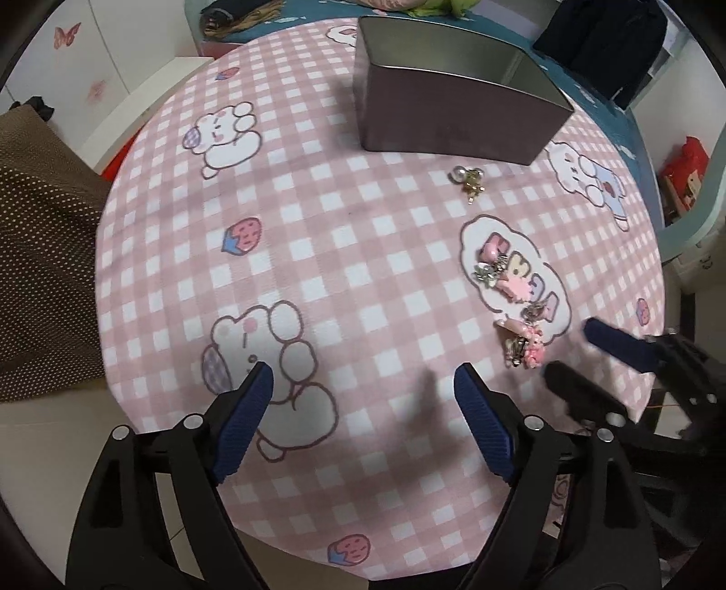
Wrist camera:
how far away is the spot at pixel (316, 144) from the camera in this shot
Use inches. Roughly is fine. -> 7 inches.
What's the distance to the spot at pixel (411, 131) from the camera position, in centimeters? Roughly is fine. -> 15 centimeters.
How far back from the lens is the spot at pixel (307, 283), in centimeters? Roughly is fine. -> 14 centimeters.
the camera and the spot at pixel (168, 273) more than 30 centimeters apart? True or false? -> False.
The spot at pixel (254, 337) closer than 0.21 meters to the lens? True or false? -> True.
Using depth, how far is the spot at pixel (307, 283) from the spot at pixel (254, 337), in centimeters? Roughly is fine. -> 4 centimeters.
